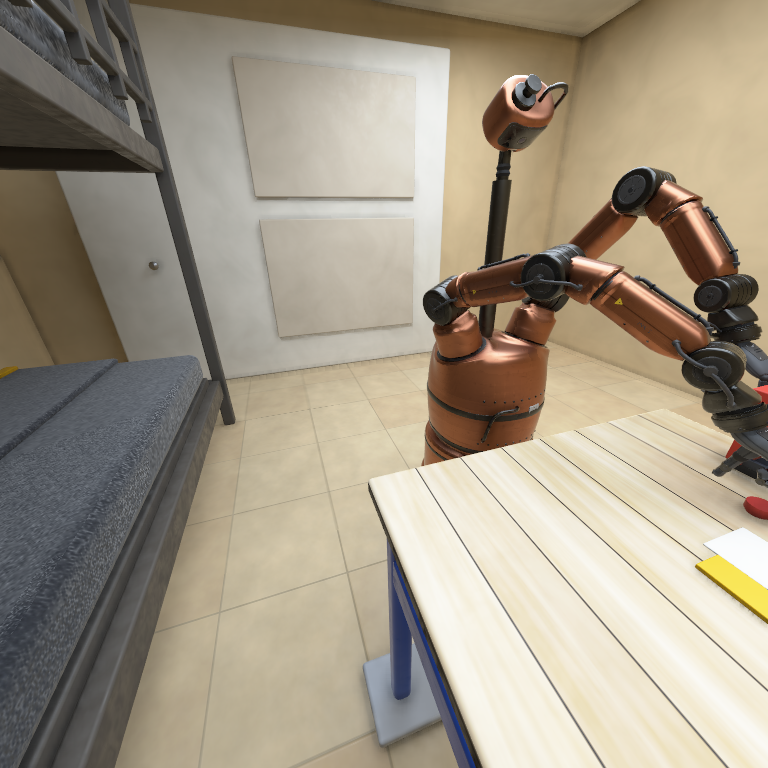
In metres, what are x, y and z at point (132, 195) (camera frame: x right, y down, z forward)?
(-1.746, -1.309, 2.234)

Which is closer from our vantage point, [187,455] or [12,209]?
[187,455]

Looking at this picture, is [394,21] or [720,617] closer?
[720,617]

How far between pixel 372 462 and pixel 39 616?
1.354 m

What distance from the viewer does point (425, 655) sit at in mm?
502

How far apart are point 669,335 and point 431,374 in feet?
2.169

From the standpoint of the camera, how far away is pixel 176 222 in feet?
5.570

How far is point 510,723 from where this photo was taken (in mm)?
306

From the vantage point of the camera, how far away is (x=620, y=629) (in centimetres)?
37.6

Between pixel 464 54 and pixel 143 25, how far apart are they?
227.3cm

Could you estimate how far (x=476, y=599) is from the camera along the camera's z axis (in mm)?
410

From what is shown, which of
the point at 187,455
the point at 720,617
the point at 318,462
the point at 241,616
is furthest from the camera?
the point at 318,462

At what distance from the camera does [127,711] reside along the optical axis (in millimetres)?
703

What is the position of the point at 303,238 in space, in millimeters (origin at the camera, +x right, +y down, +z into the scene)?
(-660, -1193, 2637)

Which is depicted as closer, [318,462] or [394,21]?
[318,462]

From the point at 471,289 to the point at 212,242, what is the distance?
2.439 metres

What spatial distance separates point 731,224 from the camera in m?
2.107

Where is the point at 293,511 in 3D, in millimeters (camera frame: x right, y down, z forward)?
(-427, 601, 1517)

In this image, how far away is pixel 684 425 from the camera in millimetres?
756

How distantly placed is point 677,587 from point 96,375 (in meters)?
2.165

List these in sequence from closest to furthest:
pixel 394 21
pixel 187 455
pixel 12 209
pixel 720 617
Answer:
pixel 720 617 < pixel 187 455 < pixel 12 209 < pixel 394 21

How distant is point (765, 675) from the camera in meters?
0.334

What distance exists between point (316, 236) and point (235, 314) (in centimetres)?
94.7
